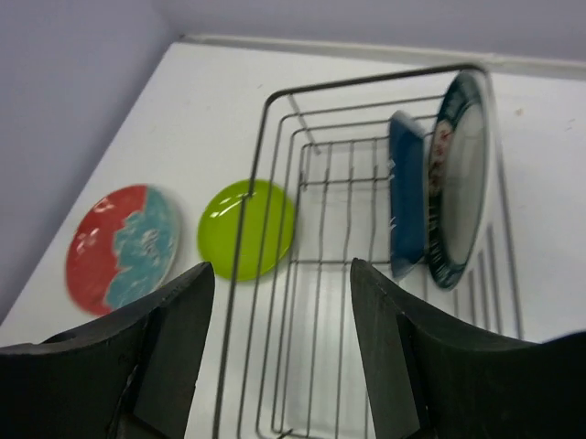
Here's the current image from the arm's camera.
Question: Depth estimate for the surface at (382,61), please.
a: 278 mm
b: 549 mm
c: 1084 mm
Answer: b

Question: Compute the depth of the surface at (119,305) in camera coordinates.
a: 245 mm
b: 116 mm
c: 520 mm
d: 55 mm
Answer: c

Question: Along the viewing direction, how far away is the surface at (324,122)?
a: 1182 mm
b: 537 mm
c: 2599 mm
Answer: b

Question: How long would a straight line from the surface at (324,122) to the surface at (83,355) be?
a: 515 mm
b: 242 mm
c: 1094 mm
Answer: a

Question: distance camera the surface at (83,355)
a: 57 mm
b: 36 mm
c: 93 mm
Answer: a

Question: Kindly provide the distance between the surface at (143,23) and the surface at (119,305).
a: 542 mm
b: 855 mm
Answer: a

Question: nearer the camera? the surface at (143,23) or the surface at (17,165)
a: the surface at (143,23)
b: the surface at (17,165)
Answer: b

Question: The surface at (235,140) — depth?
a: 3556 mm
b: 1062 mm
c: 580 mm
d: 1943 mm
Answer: c

